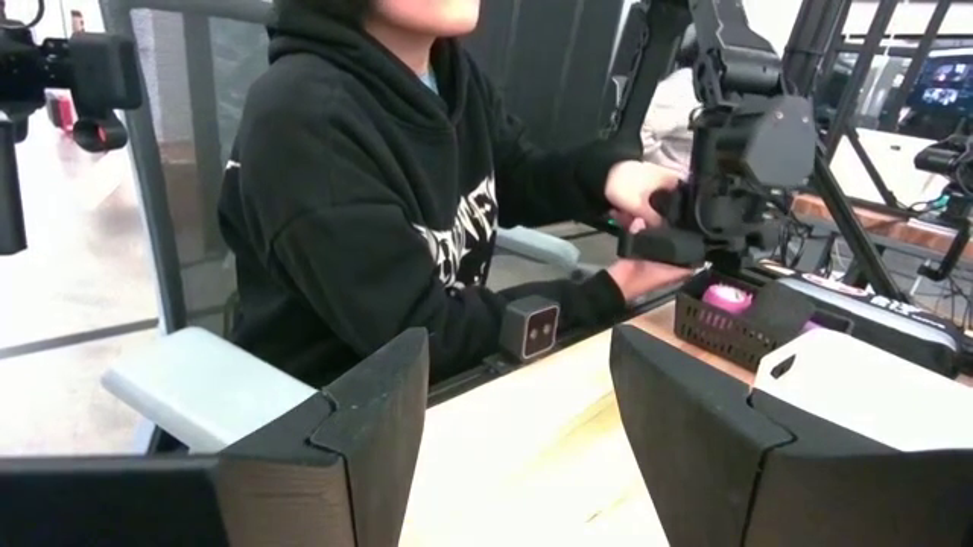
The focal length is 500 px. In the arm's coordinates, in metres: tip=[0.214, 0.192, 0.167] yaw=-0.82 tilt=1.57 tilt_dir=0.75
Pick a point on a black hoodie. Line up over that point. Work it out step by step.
Black hoodie: pixel (365, 183)
Spot straight below the gripper: below the image
Gap right in the image ≈ -0.108 m
Gap up in the image ≈ 0.314 m
Image right, in the arm's axes = (cos(yaw), sin(yaw)) = (cos(-0.82), sin(-0.82)) = (0.682, -0.731)
Image up, in the arm's axes = (-sin(yaw), cos(yaw)) = (0.731, 0.682)
Move = gap right × image right + gap up × image up = -0.108 × (0.682, -0.731) + 0.314 × (0.731, 0.682) = (0.156, 0.293) m
New position = tip + move = (0.214, 0.192) + (0.156, 0.293) = (0.370, 0.485) m
Distance to move = √(0.156² + 0.293²) = 0.332 m
Lined up before the move (within 0.02 m)? 0.332 ≥ 0.02, so no
